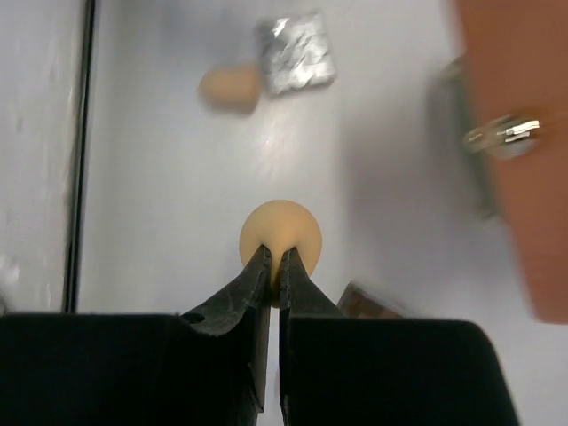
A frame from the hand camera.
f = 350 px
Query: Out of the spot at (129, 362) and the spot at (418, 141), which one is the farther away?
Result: The spot at (418, 141)
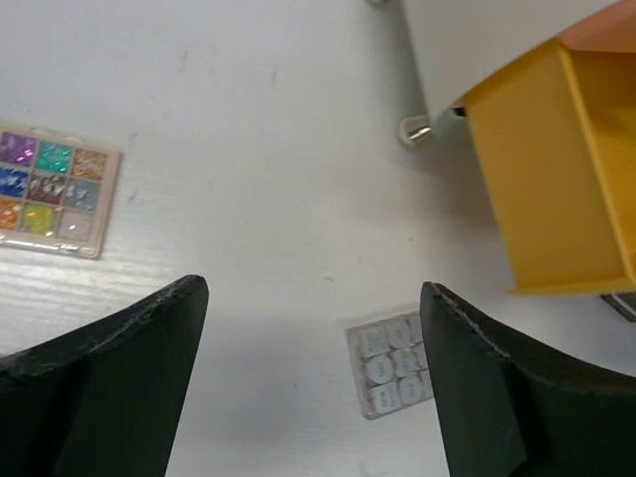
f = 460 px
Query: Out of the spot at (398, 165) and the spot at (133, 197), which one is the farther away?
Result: The spot at (398, 165)
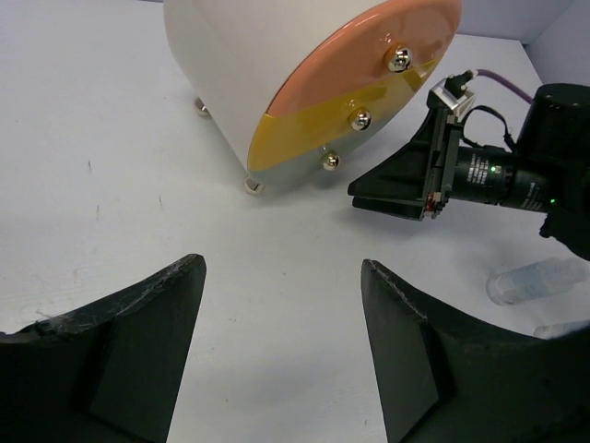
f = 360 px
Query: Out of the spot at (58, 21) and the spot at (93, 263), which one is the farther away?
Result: The spot at (58, 21)
